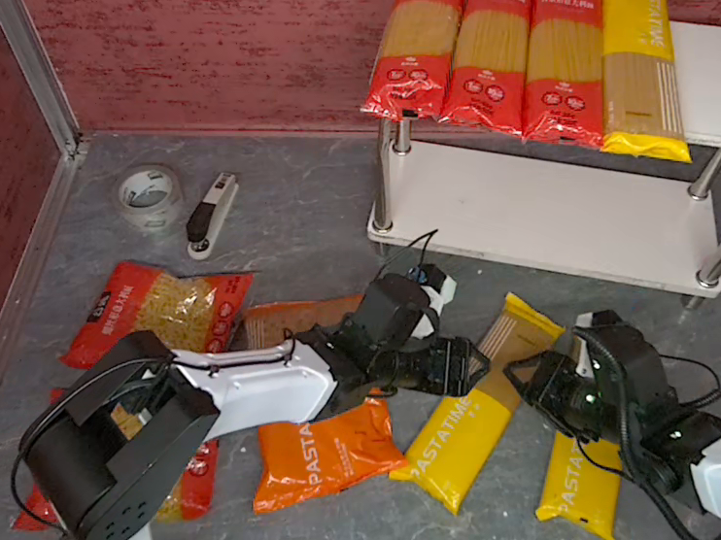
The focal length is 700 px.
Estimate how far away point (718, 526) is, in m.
0.840
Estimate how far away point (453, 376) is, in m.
0.801
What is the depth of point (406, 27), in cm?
83.2
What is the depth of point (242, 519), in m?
0.836
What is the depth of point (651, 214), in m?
1.077
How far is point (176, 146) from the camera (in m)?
1.223
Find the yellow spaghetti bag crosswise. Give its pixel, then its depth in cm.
(640, 100), 75.7 cm
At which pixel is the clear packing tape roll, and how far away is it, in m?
(152, 194), 1.146 m
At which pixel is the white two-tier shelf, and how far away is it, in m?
(477, 195), 1.072 m
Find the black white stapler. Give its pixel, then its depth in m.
(207, 219), 1.077 m
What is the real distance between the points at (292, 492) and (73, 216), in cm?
59.0
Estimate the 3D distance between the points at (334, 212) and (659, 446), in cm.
62.3
